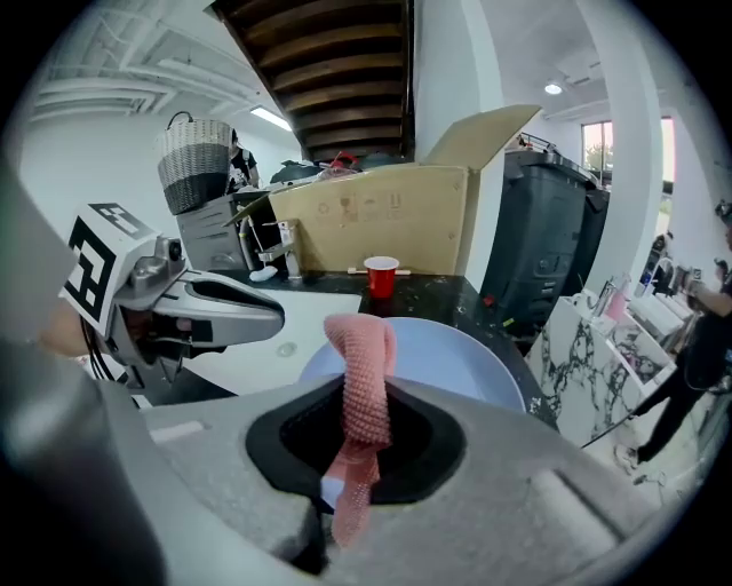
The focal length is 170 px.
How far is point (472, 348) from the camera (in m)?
0.21
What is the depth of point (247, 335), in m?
0.12
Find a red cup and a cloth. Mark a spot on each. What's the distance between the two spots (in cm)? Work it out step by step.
Red cup: at (382, 271), depth ≈ 35.2 cm
Cloth: at (364, 340), depth ≈ 9.8 cm
Offset in the image plane ≈ 7.8 cm
Depth offset = 35.2 - 9.8 = 25.4 cm
Distance = sqrt(offset in the image plane^2 + depth offset^2) = sqrt(7.8^2 + 25.4^2) = 26.6 cm
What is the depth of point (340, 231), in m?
0.45
